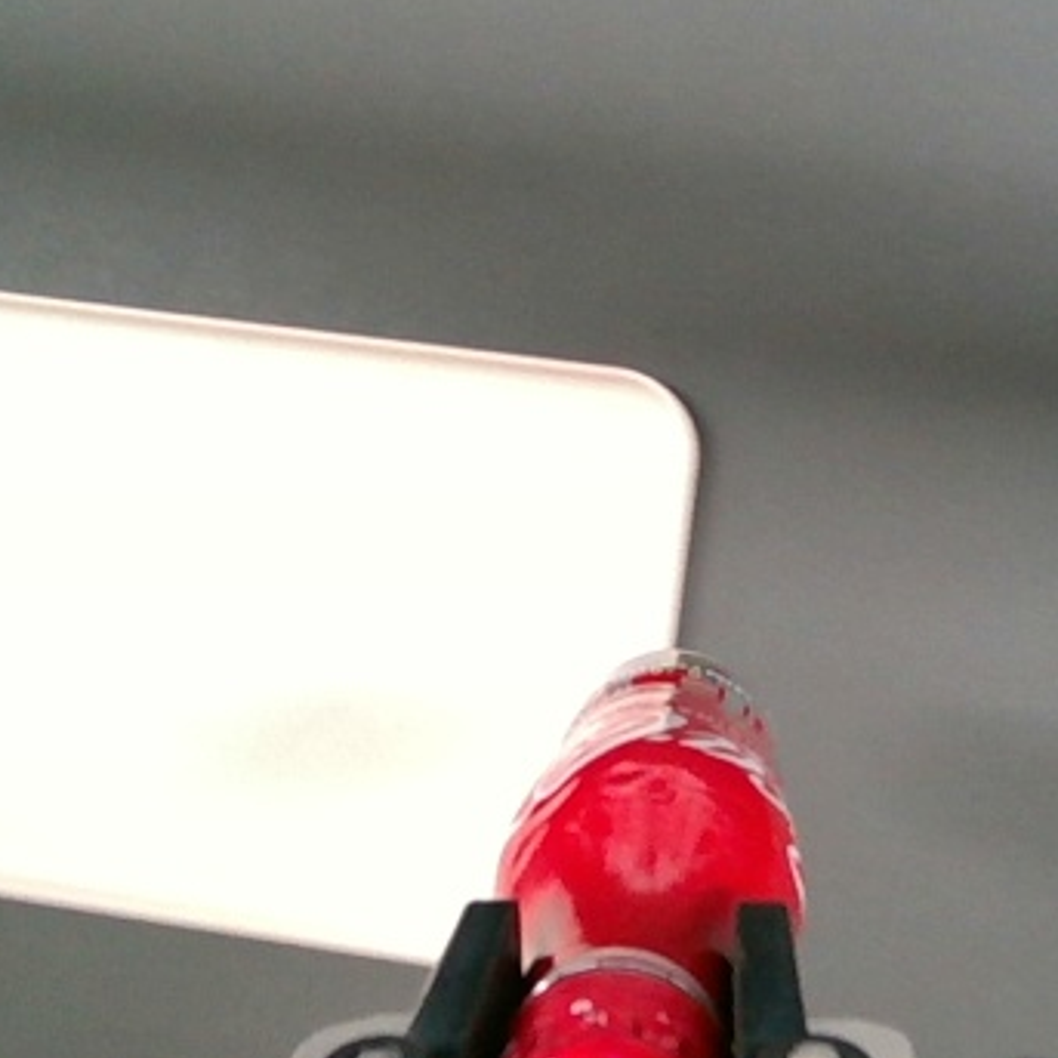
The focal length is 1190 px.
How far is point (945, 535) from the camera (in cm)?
50.9
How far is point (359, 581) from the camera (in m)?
0.520
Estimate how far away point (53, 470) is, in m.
0.525
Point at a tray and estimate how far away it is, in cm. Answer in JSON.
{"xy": [53, 436], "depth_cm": 52.4}
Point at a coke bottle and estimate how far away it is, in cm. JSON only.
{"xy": [640, 886], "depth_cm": 15.0}
